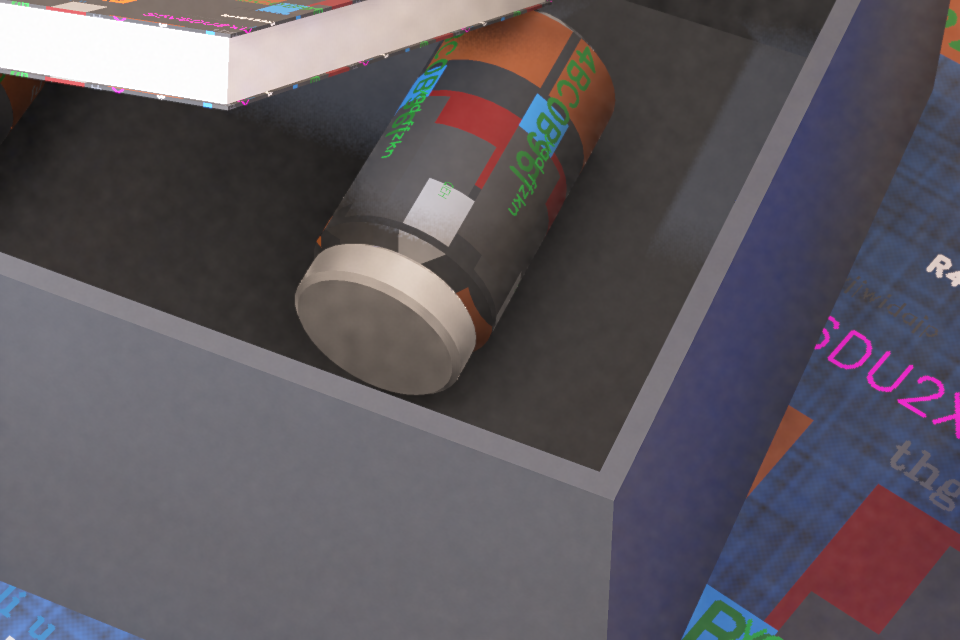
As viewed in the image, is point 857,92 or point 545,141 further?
point 545,141

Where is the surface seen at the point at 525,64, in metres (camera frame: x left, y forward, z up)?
(-0.014, 0.798, 0.081)

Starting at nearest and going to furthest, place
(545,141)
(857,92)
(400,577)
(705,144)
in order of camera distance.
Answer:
(400,577) < (857,92) < (545,141) < (705,144)

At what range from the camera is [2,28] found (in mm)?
659

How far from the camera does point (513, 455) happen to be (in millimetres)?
584

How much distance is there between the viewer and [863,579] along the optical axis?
0.76 meters

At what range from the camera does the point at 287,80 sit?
2.178 feet

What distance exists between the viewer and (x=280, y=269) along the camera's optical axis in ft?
2.71

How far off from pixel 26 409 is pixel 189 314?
0.15 meters

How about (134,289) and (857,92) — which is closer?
(857,92)

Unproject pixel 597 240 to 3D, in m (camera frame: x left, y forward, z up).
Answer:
(-0.039, 0.832, 0.026)

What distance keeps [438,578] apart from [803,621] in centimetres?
15.4

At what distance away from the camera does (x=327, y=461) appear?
619mm

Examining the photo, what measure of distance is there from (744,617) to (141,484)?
19.2 centimetres

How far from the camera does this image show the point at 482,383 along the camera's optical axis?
0.80m

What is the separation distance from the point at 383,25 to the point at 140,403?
0.460 ft

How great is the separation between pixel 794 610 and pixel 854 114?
149 millimetres

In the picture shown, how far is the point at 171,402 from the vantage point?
63.0 cm

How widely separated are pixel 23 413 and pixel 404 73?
0.832ft

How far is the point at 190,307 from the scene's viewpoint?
0.82 m

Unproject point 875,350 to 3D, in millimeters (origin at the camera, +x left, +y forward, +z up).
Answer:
(-126, 808, -10)

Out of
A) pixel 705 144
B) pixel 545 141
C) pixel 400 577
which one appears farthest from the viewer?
pixel 705 144
